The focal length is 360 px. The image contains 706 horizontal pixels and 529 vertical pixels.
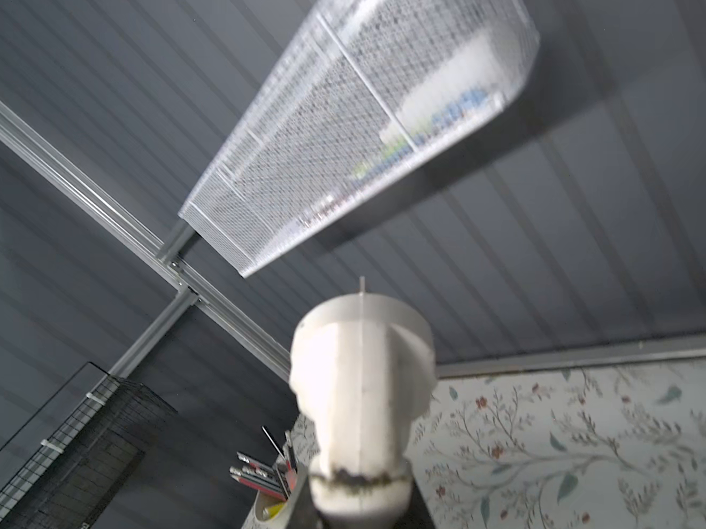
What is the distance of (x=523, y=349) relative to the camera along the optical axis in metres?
0.528

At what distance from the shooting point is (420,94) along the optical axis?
0.251m

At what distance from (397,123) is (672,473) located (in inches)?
14.67

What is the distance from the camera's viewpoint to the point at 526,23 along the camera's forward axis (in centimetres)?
24.1

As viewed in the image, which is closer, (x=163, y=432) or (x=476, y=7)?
(x=476, y=7)

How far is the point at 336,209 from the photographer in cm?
31.7

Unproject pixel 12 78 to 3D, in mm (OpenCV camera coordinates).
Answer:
(-594, -303, 662)

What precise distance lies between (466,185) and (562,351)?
10.50 inches

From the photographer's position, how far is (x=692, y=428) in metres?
0.317

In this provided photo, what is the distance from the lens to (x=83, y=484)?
56.7 cm

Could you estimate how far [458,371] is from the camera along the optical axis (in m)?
0.584

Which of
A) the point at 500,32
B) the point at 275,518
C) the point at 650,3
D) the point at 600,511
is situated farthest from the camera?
the point at 275,518

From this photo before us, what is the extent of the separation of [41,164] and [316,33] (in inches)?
30.70

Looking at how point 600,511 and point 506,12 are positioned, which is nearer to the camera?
point 506,12

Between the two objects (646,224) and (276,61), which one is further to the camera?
(276,61)

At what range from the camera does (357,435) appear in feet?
0.210

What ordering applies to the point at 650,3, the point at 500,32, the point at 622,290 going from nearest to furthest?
the point at 500,32
the point at 650,3
the point at 622,290

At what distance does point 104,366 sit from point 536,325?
0.796m

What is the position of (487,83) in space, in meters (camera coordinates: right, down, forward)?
(0.081, -0.101, 0.216)

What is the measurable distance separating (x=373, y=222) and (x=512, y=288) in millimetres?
202

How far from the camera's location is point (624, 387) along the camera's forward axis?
1.252 ft

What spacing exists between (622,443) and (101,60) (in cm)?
78.4

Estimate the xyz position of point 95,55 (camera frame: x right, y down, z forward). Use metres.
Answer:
(-0.361, -0.274, 0.529)
